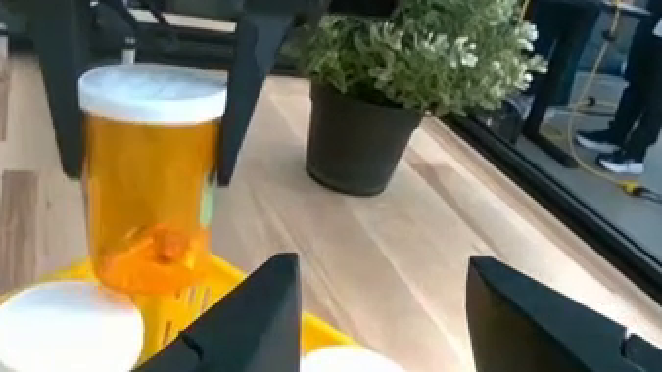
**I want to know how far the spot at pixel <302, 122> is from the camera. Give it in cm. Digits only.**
57.4

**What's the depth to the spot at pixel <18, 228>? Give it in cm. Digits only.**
34.5

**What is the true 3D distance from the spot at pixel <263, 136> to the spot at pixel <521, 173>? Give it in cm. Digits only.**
23.1

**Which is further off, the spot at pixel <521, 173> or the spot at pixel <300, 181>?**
spot at pixel <521, 173>

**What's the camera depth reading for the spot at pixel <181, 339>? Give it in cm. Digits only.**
7.5

